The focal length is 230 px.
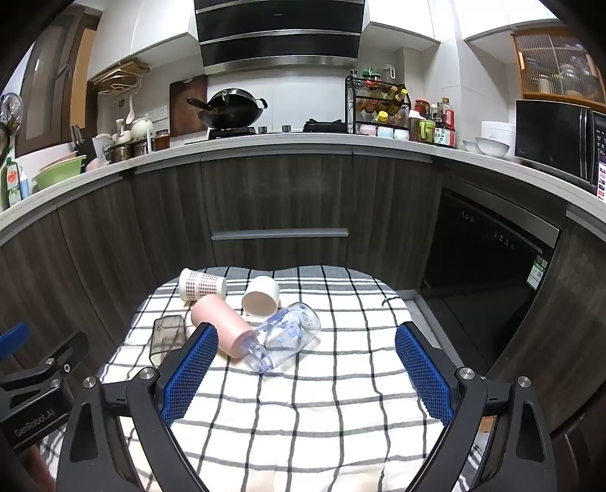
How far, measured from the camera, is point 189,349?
82 mm

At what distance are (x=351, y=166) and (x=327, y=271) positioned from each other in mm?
479

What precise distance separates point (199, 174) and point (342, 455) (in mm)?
966

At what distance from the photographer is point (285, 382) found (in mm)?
314

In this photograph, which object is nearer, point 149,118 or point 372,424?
point 372,424

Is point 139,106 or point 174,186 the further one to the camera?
point 139,106

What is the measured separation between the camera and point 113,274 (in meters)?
0.715

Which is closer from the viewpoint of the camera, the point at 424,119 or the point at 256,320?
the point at 256,320

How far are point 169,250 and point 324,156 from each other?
2.650 ft

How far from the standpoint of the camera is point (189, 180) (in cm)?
82.7

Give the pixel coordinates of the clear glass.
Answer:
[286,334]

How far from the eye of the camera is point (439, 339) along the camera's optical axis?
887 millimetres

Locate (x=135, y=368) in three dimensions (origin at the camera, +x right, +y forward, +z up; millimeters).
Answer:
(-300, 296, -189)

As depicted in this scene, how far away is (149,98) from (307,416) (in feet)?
5.942

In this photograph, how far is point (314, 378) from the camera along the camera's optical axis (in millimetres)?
320

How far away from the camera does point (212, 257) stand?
3.280ft

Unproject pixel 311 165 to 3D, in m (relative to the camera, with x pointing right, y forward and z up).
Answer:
(0.020, 0.834, 0.358)

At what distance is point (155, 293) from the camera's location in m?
0.491
